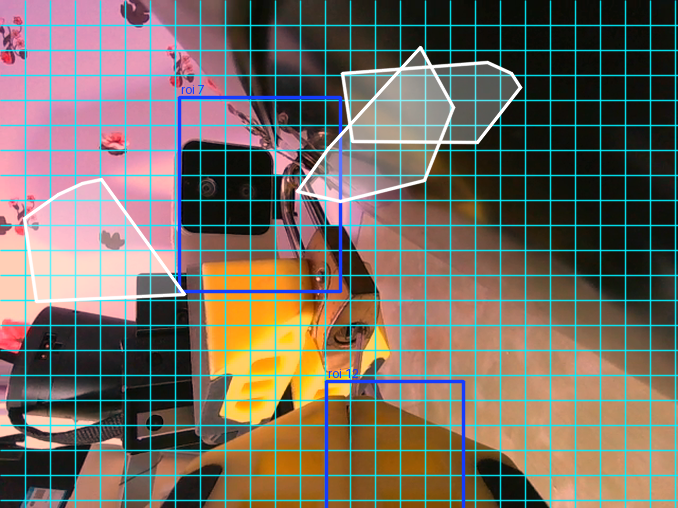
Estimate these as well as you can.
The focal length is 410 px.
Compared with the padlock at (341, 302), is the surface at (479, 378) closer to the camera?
no

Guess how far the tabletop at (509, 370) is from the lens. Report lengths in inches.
8.9

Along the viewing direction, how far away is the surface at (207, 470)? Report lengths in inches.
2.5

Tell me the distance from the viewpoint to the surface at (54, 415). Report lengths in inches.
7.9

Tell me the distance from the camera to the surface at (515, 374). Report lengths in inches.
8.7

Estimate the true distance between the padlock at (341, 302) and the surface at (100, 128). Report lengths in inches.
28.2

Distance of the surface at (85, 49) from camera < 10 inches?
no

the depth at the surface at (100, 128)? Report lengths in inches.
25.9

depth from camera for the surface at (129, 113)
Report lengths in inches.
26.0

